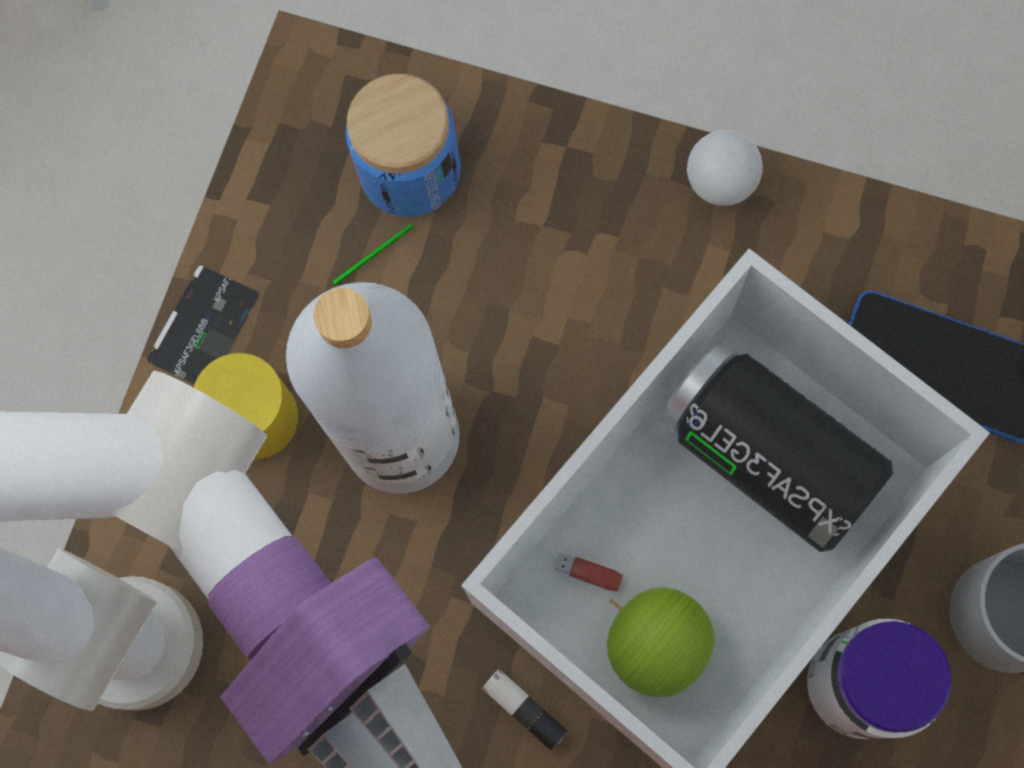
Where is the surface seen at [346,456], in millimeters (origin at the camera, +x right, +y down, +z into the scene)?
(-112, 49, 974)

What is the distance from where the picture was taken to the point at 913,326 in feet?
3.54

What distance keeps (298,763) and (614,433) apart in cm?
32.6

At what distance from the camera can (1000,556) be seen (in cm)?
96.6

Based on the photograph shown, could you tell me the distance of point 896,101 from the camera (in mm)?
1940

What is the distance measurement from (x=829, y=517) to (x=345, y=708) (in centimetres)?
36.2

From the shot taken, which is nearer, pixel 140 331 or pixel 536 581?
pixel 536 581

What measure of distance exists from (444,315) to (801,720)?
39.7cm

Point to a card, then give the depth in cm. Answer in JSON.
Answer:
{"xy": [202, 324], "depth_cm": 110.3}

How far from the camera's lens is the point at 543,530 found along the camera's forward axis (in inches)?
40.38

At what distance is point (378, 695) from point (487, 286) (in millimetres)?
459

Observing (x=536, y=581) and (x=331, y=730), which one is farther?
(x=536, y=581)

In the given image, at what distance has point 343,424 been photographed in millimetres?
845

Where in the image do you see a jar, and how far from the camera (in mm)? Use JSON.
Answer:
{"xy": [776, 445], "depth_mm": 947}

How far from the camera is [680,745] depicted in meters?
1.01

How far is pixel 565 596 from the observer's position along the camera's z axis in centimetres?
104.2

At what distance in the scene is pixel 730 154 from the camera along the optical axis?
3.493 ft

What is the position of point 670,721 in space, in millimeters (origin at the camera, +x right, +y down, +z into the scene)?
(112, 239, 1018)

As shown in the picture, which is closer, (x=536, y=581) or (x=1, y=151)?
(x=536, y=581)
